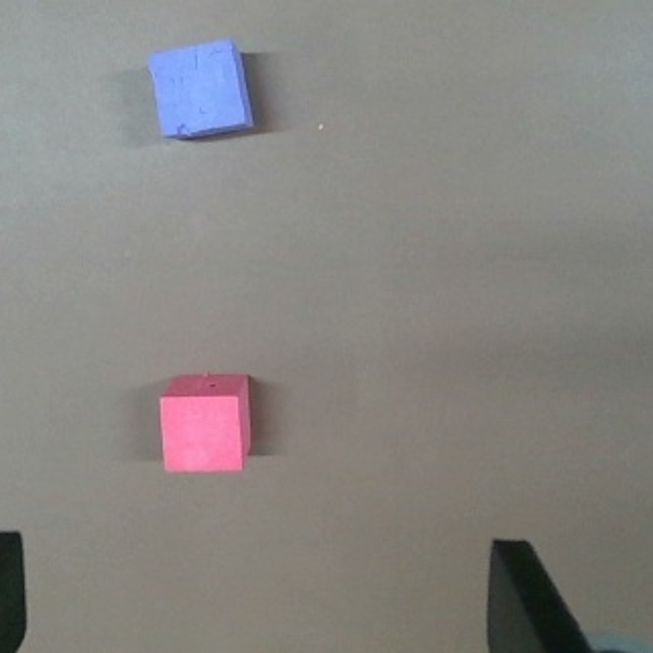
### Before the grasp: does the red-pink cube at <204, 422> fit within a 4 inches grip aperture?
Yes.

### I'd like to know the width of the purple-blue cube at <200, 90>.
Width-wise, the purple-blue cube at <200, 90> comes in at 2.6 inches.

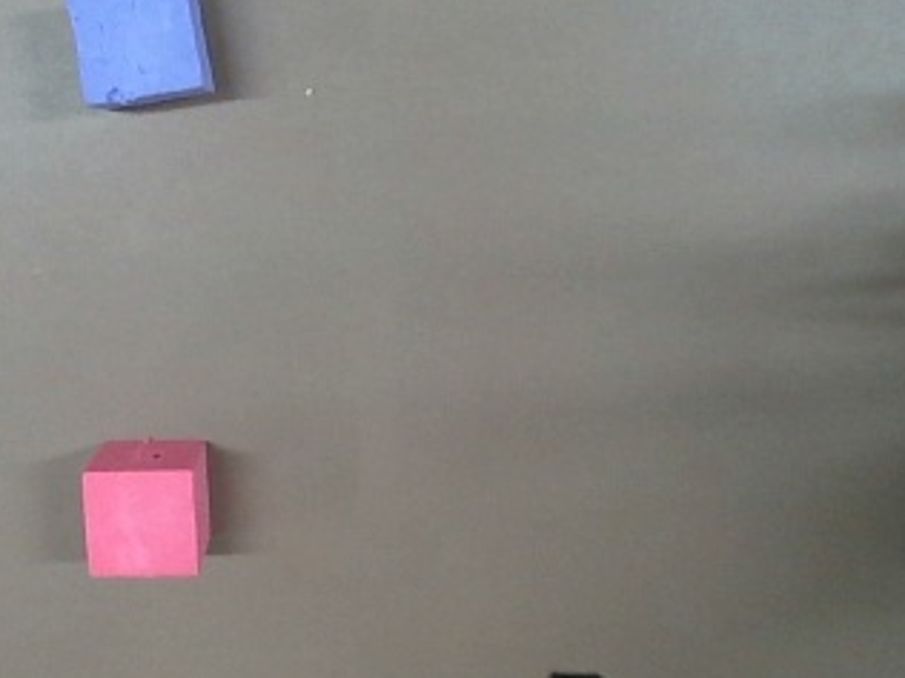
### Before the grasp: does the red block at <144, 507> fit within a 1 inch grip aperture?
No.

